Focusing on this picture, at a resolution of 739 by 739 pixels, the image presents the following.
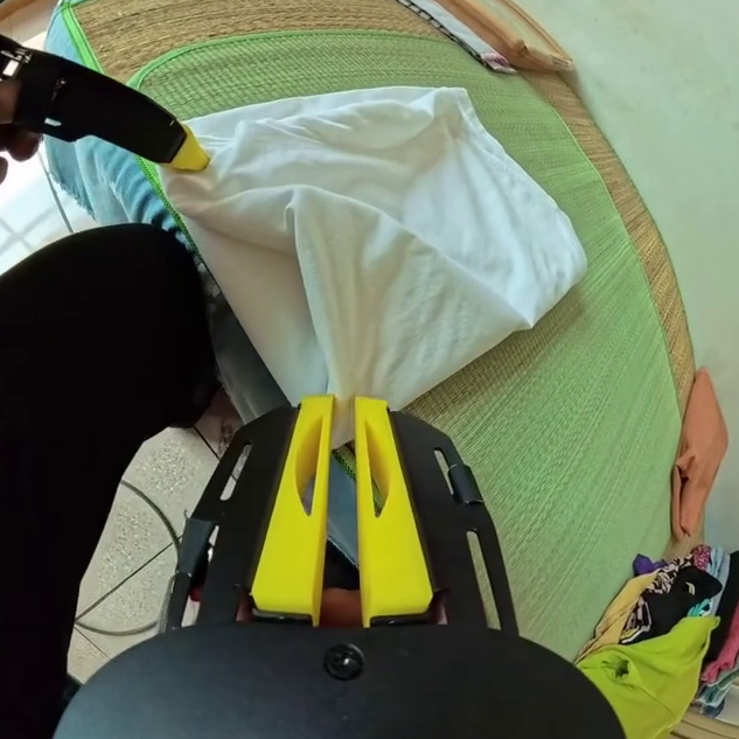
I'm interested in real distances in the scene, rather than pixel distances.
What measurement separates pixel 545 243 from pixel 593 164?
0.29m

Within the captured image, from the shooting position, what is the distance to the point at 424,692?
0.114ft

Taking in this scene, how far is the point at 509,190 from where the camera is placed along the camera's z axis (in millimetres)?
260

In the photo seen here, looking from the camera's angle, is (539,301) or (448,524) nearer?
(448,524)

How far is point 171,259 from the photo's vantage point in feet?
0.57

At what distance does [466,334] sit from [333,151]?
147 millimetres

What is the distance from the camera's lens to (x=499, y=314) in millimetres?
226

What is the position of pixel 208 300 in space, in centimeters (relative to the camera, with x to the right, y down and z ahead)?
(-10.5, -4.8, 19.9)

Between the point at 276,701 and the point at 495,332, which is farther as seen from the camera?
the point at 495,332

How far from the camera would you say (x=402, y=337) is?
19.5 cm

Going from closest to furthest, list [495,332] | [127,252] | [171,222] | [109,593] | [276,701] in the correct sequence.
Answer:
[276,701] → [127,252] → [171,222] → [495,332] → [109,593]

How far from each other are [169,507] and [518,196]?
750mm

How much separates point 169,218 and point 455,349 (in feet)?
0.68

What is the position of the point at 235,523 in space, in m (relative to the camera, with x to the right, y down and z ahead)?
(-0.031, 0.036, 0.067)

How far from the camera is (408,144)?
0.21m

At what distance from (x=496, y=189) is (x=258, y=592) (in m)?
0.31

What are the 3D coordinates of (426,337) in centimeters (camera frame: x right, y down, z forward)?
(3.5, -2.0, 19.9)

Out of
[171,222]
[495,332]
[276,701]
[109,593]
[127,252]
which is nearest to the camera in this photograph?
[276,701]

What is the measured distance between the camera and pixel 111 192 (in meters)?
0.20

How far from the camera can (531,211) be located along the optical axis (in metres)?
0.27

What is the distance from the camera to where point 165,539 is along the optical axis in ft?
1.75

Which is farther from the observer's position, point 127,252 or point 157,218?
point 157,218

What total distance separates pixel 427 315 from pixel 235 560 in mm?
172
